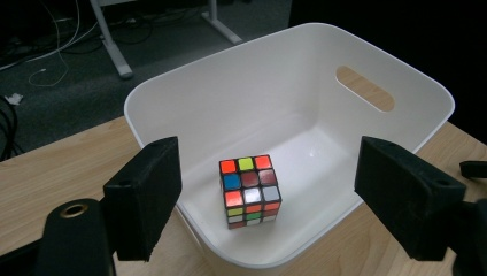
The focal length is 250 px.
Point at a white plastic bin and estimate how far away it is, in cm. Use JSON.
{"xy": [256, 100], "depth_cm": 32.9}
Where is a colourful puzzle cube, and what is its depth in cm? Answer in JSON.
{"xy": [253, 199], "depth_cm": 24.3}
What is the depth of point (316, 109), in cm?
37.4
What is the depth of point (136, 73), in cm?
144.4
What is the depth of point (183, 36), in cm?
172.4
